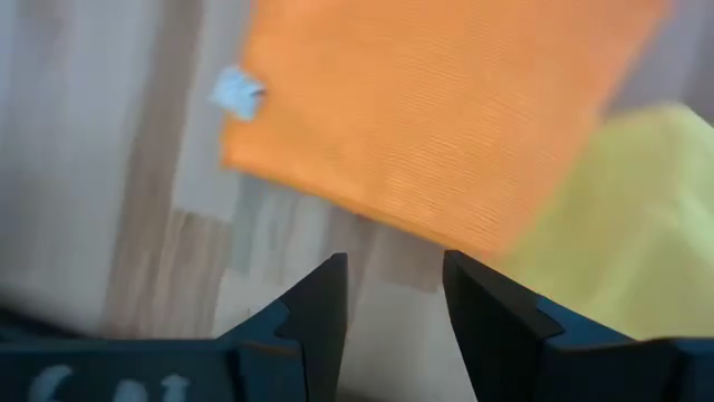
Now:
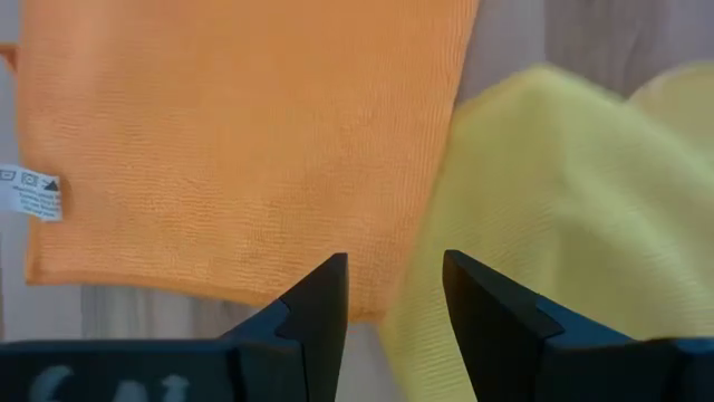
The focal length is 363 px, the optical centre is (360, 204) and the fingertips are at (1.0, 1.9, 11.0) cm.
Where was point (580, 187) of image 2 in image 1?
[685, 206]
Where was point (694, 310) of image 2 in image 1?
out of view
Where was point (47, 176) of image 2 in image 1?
[256, 85]
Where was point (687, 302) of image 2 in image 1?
out of view
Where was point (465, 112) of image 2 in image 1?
[609, 126]
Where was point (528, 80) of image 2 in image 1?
[666, 115]
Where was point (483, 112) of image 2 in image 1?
[624, 130]
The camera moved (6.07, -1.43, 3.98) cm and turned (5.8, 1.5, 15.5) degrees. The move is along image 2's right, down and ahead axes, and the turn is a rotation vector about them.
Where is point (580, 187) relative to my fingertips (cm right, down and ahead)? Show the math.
In image 1: (685, 206)
Lens distortion: small
Without the rotation = (685, 206) rotated by (-5.8, -1.5, -15.5) degrees = (660, 158)
Shift in x = 660 - 580 = 80 px
Pixels from centre = 660 - 360 = 300 px
Depth = (focal length × move right - pixels from centre × move ahead) / shift = (363 × 6.07 - 300 × 3.98) / 80 = (2203.41 - 1194) / 80 = 1009.41 / 80 = 12.6 cm
Right of the camera = (x - centre x) × depth / focal length = (580 - 360) × 12.6 / 363 = 7.6 cm
Down from the camera = (y - centre y) × depth / focal length = (187 - 204) × 12.6 / 363 = -0.6 cm
Offset = (right, down, depth) - fingertips = (7.6, -0.6, 12.6) - (1.0, 1.9, 11.0) = (6.6, -2.5, 1.6) cm
Would closing now pinch that exact spot? no
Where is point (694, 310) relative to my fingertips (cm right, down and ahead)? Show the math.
In image 1: out of view, so can't triangulate
Estimated depth ≈ 11.3 cm
Right of the camera = (x - centre x) × depth / focal length = (694 - 360) × 11.3 / 363 = 10.4 cm
Down from the camera = (y - centre y) × depth / focal length = (310 - 204) × 11.3 / 363 = 3.3 cm
Offset = (right, down, depth) - fingertips = (10.4, 3.3, 11.3) - (1.0, 1.9, 11.0) = (9.4, 1.4, 0.3) cm
Would closing now pinch that exact spot? no
